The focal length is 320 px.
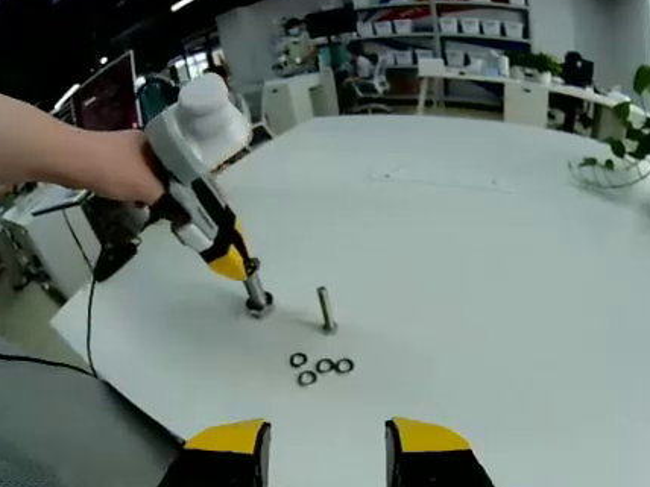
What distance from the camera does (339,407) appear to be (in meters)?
0.27

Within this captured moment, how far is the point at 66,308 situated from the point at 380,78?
4.70 meters

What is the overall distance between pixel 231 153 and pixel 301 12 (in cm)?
512.9

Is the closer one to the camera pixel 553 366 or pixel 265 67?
pixel 553 366

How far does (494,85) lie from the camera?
3.80 metres

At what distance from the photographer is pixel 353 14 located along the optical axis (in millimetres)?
3235

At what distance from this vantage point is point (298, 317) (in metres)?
0.37

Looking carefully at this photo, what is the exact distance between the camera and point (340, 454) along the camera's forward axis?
0.23 meters

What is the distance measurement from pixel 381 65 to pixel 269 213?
15.484ft

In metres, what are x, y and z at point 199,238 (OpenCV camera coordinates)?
(-0.111, -0.006, 0.272)

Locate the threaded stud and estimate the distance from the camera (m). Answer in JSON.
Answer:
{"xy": [327, 310], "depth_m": 0.327}

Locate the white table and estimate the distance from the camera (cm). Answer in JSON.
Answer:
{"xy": [488, 251], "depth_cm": 41.4}

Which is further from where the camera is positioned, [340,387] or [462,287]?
[462,287]

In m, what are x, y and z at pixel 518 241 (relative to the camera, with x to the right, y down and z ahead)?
(0.289, -0.010, 0.420)

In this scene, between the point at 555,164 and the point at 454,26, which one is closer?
the point at 555,164

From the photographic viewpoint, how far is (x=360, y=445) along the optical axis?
9.09 inches

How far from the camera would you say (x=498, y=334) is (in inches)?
11.72

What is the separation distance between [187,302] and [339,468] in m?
0.32

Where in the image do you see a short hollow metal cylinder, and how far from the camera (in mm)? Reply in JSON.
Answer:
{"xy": [257, 298], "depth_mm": 368}

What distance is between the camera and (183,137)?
223 millimetres
